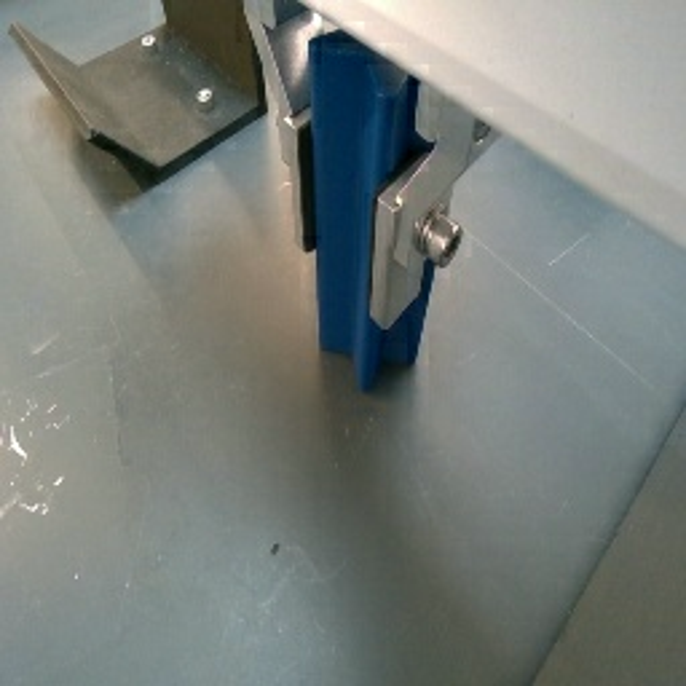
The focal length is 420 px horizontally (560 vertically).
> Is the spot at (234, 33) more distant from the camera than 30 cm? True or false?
False.
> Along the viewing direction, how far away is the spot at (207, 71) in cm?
28.2
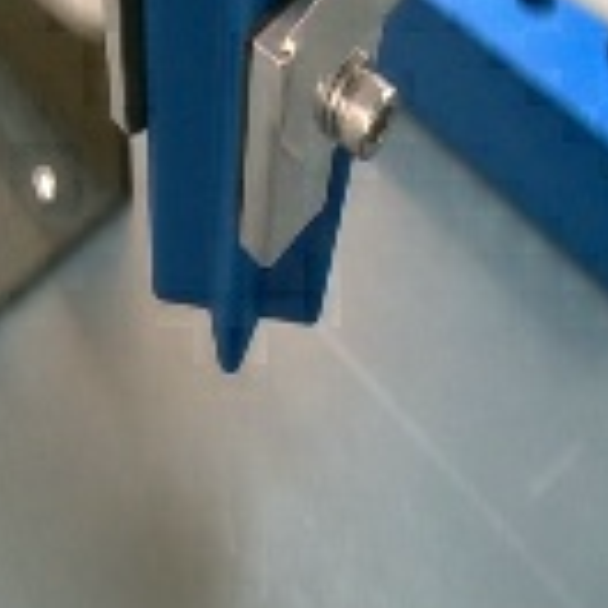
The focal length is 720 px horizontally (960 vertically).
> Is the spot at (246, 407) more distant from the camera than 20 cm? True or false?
True.
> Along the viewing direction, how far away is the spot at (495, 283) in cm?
32.4
